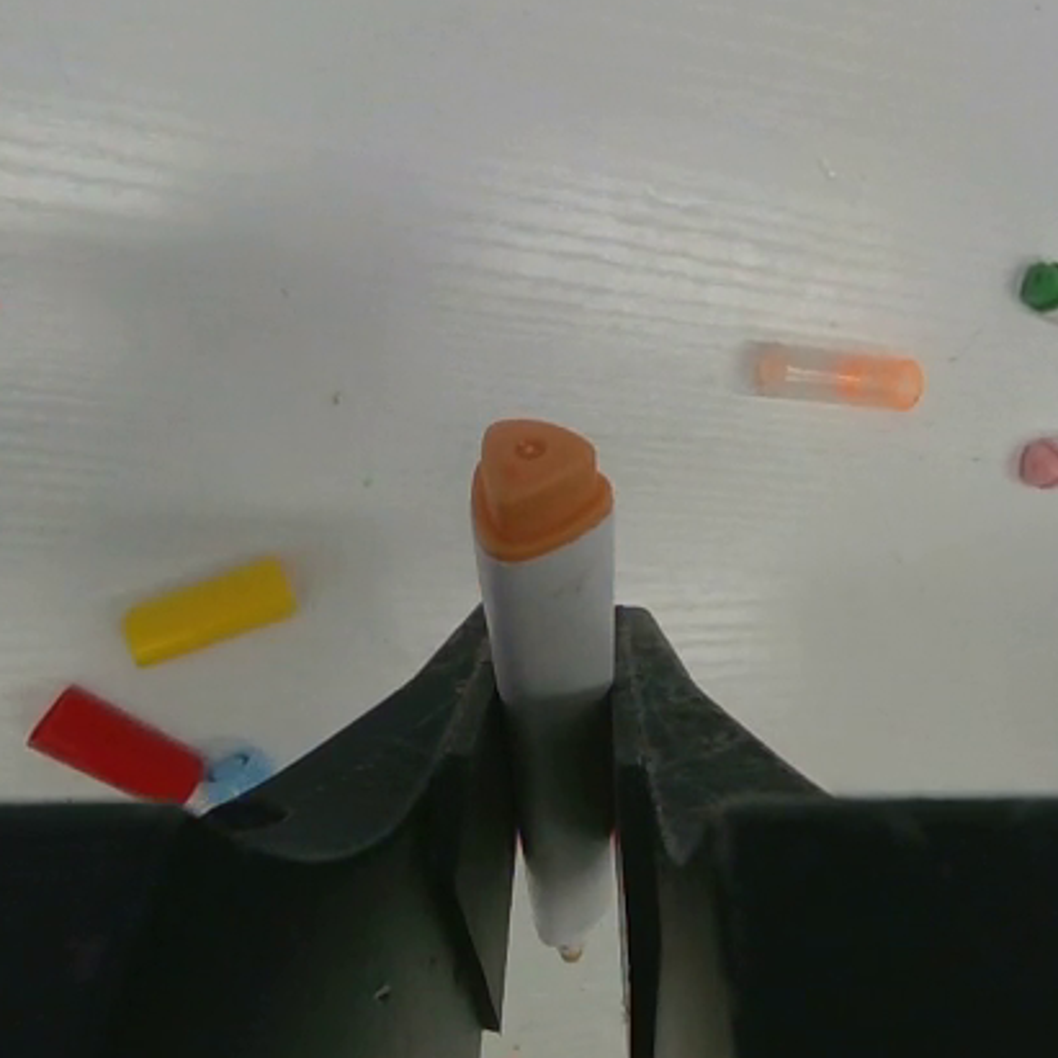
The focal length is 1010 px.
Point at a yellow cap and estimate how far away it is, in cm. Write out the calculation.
Position in the image: (209, 611)
Edge pixels: (123, 642), (291, 582)
Size in the image = sqrt((291 - 123)**2 + (642 - 582)**2) = 178 px
Actual size ~ 3.2 cm
Distance = focal length * actual size / size in the image = 1010 * 3.2 / 178 = 18.2 cm
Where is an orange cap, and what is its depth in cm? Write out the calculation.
Position in the image: (837, 371)
Edge pixels: (743, 364), (925, 385)
Size in the image = sqrt((925 - 743)**2 + (385 - 364)**2) = 183 px
Actual size ~ 4.4 cm
Distance = focal length * actual size / size in the image = 1010 * 4.4 / 183 = 24.3 cm
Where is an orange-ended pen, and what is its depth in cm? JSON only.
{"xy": [544, 554], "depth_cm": 9.9}
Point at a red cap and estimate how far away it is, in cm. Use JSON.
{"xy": [114, 742], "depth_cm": 19.3}
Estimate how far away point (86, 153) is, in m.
0.17
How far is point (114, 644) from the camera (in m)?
0.19
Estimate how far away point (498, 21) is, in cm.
19.3
